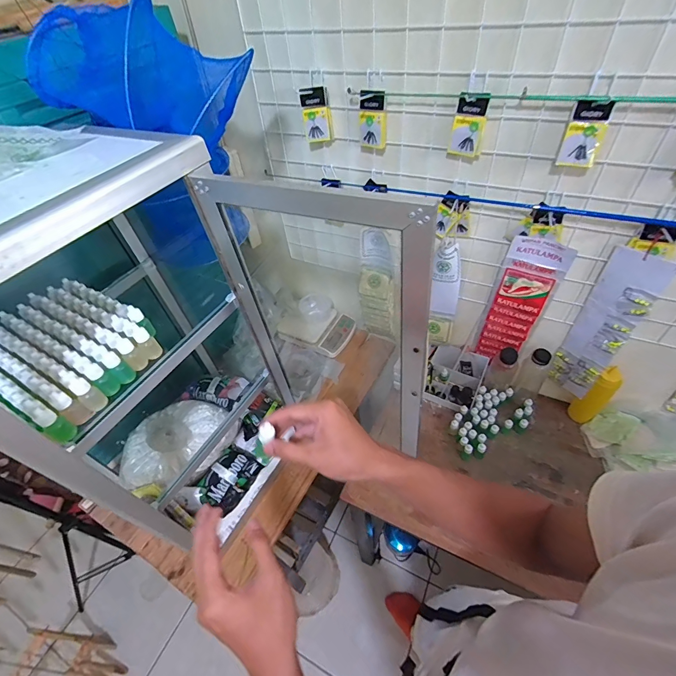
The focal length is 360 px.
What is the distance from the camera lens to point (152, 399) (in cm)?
113.8

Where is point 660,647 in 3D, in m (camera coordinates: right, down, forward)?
(0.195, 0.187, 0.217)

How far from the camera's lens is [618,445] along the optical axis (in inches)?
33.81

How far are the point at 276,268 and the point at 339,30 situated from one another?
0.624 m

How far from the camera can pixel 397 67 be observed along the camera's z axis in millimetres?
615

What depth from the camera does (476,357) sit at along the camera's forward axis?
38.93 inches

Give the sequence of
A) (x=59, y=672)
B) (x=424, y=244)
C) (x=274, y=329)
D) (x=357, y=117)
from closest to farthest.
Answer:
1. (x=424, y=244)
2. (x=357, y=117)
3. (x=274, y=329)
4. (x=59, y=672)

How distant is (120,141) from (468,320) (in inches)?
31.25

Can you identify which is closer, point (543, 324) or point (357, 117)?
point (357, 117)

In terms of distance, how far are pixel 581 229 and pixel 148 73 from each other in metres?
0.746

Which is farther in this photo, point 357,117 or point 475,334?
point 475,334

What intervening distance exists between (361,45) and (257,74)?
0.239 metres

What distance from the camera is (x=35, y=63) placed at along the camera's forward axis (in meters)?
0.448

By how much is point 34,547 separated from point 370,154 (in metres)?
1.970

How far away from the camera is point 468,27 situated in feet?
1.748

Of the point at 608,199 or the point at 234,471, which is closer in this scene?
the point at 608,199

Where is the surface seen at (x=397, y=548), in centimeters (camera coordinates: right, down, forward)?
(22.1, 78.4, 133.9)

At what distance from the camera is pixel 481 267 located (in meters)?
0.801

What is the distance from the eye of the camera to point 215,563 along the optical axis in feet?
1.194

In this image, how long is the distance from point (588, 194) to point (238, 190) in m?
0.589

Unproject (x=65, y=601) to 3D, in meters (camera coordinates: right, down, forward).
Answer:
(-1.090, 1.057, 1.439)

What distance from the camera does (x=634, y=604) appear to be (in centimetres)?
25.0

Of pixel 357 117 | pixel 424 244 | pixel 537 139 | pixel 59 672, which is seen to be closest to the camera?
pixel 424 244
